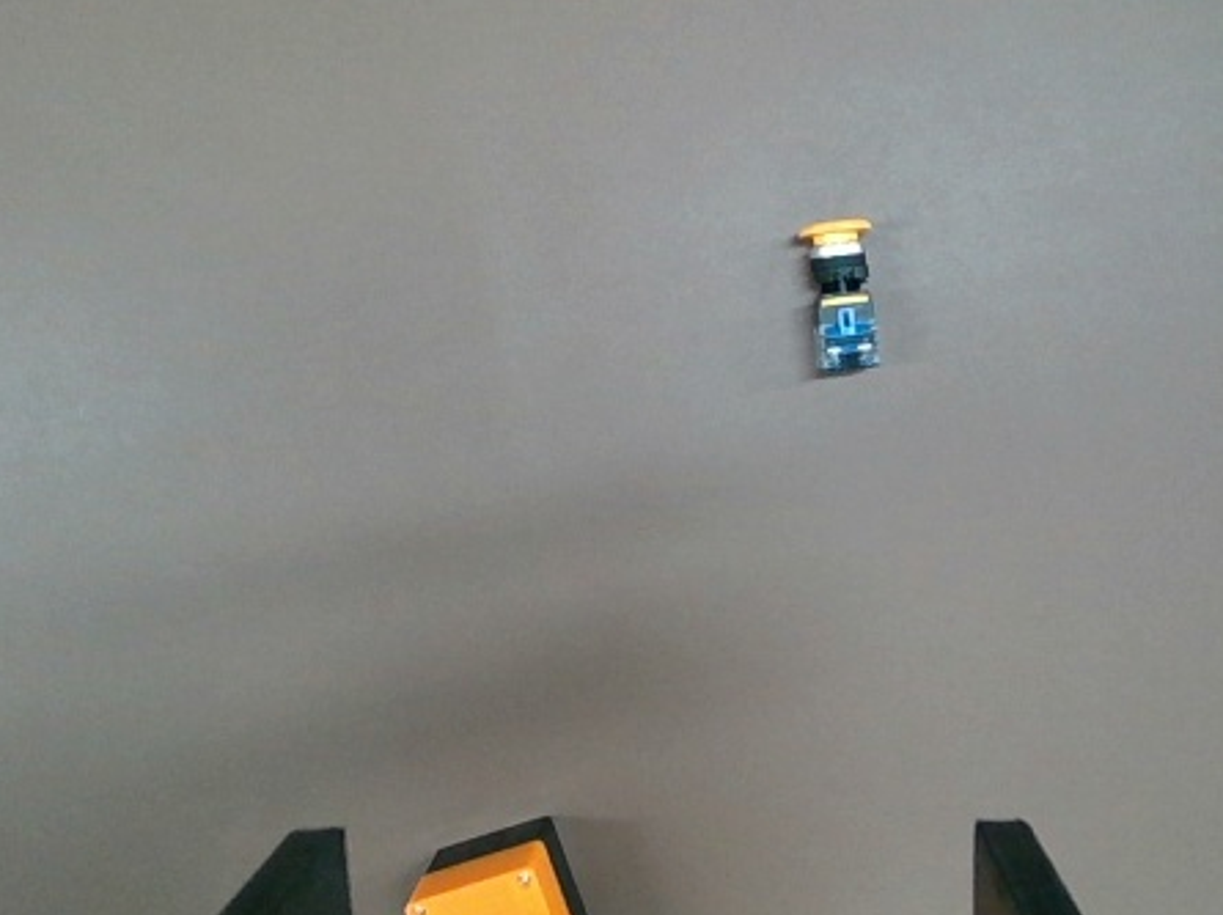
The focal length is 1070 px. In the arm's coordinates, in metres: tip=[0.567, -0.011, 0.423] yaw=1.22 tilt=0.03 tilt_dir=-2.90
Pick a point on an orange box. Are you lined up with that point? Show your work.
Orange box: pixel (496, 913)
Spot straight below the gripper: (720, 498)
Offset right in the picture ~ -0.119 m
Offset up in the picture ~ -0.208 m
Picture right, in the arm's axes = (cos(yaw), sin(yaw)) = (cos(1.22), sin(1.22)) = (0.344, 0.939)
Picture up, in the arm's axes = (-sin(yaw), cos(yaw)) = (-0.939, 0.344)
Move = offset right * picture right + offset up * picture up = -0.119 * (0.344, 0.939) + (-0.208) * (-0.939, 0.344) = (0.154, -0.183) m
New position = tip + move = (0.567, -0.011) + (0.154, -0.183) = (0.721, -0.194) m
Distance to move = sqrt(0.154**2 + (-0.183)**2) = 0.239 m
Lined up (within 0.02 m)? 0.239 >= 0.02, so no
